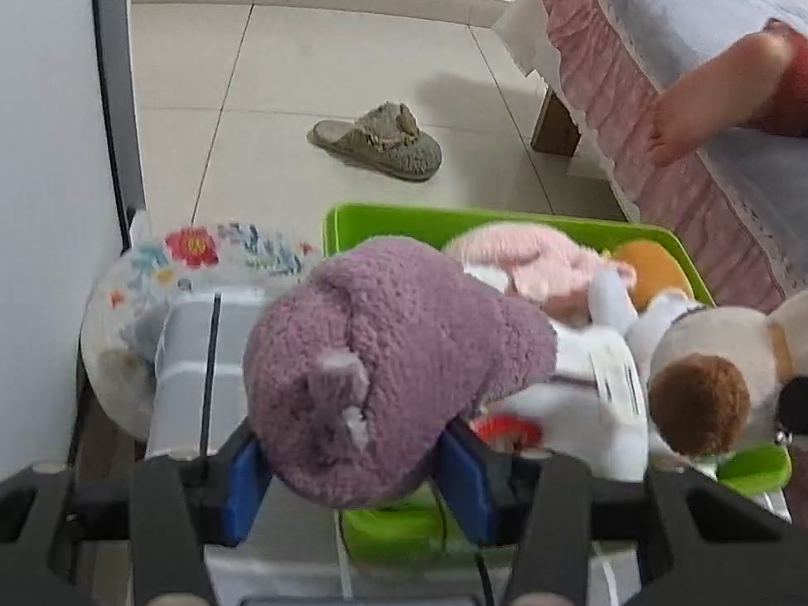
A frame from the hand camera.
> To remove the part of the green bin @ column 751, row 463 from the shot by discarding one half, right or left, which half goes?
right
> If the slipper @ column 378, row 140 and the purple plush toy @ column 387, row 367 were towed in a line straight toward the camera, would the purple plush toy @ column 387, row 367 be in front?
yes
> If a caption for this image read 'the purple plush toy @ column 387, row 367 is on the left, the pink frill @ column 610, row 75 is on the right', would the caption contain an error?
no
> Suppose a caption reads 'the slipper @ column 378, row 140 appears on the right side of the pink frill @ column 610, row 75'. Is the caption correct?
no
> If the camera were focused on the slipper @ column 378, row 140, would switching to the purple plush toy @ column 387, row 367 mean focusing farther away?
no
